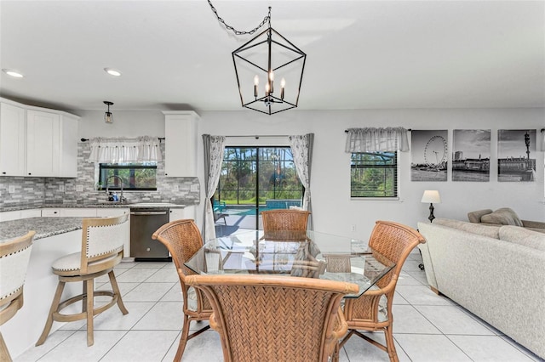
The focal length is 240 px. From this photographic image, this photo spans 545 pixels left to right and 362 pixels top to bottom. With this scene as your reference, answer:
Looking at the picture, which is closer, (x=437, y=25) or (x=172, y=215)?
(x=437, y=25)

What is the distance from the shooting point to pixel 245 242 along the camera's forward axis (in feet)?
7.57

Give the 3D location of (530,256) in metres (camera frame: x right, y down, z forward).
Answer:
(1.78, 0.52, 1.64)

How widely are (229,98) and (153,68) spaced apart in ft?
3.90

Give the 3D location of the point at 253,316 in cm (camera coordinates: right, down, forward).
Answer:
(-7, 48, 84)

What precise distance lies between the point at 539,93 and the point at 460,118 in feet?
3.09

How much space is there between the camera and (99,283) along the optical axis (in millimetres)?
2932

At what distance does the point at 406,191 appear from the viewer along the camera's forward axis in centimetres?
419

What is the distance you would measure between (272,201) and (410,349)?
2.92m

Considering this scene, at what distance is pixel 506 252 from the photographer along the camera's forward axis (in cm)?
179

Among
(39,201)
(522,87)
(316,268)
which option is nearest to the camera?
(316,268)

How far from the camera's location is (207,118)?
4297 mm

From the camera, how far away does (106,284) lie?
2.90 meters

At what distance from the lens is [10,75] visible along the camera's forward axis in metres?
2.86

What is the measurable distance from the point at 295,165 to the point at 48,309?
3.52 meters

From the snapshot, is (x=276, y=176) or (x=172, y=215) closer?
(x=172, y=215)

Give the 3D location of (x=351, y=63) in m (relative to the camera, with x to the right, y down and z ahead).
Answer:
(0.86, -1.28, 2.58)

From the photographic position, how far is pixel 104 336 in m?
1.89

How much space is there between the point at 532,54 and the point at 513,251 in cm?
210

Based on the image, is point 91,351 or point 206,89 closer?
point 91,351

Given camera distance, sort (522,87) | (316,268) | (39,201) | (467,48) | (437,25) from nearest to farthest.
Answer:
(316,268) < (437,25) < (467,48) < (522,87) < (39,201)

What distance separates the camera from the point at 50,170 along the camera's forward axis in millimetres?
3777

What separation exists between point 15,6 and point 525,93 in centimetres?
585
